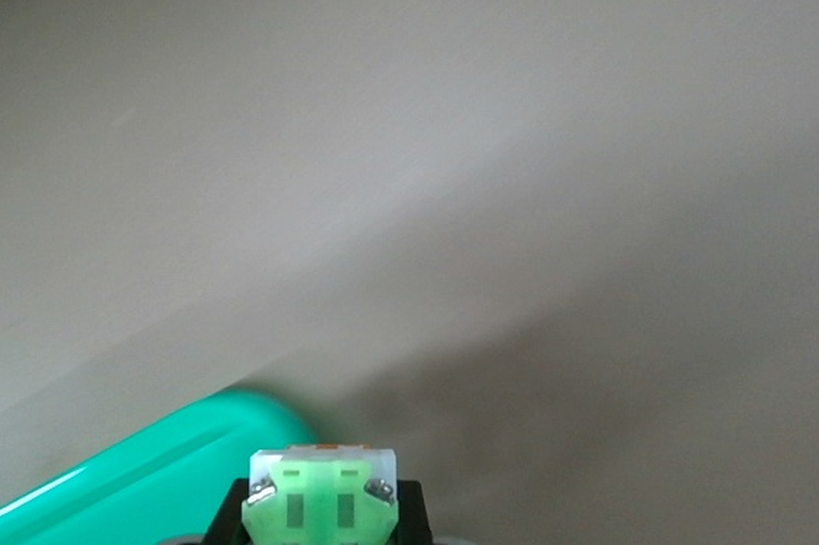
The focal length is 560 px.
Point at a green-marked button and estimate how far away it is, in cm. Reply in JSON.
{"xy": [323, 499], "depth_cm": 13.5}
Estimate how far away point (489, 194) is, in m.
0.24
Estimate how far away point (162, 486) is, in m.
0.28
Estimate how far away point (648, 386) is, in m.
0.24
